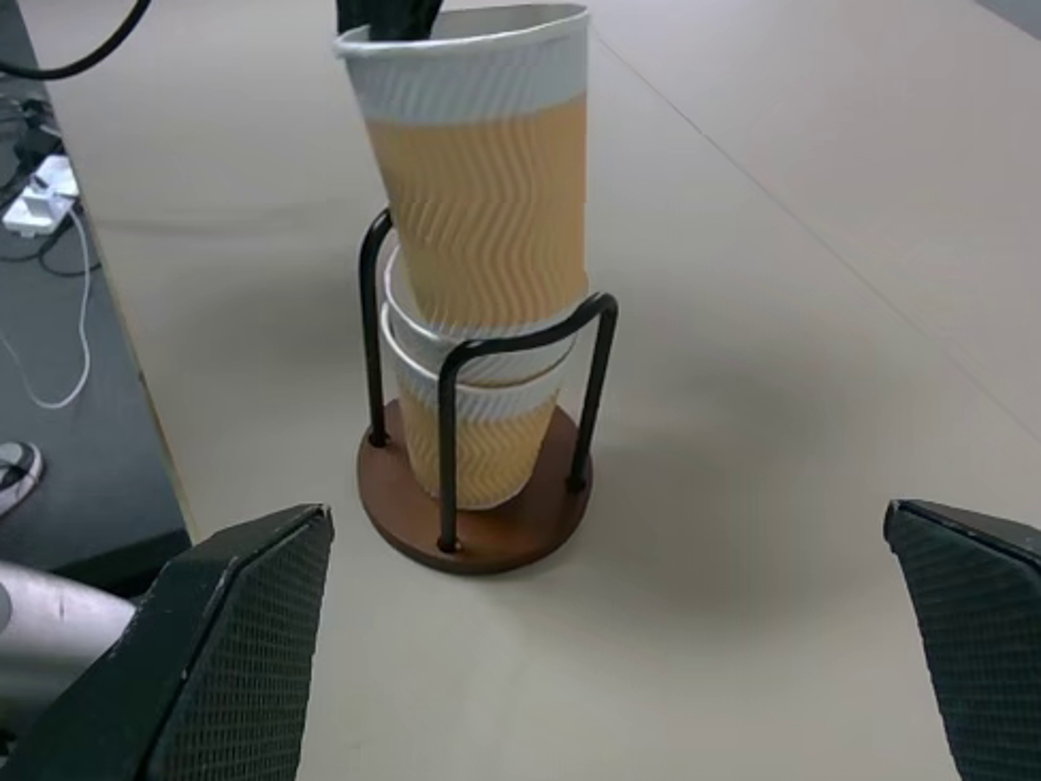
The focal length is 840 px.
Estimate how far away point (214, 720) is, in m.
0.066
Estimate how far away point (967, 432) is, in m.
0.419
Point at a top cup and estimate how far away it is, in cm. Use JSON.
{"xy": [476, 109], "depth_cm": 21.8}
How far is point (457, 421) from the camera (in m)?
0.284
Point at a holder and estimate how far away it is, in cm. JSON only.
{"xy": [500, 538], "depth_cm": 33.9}
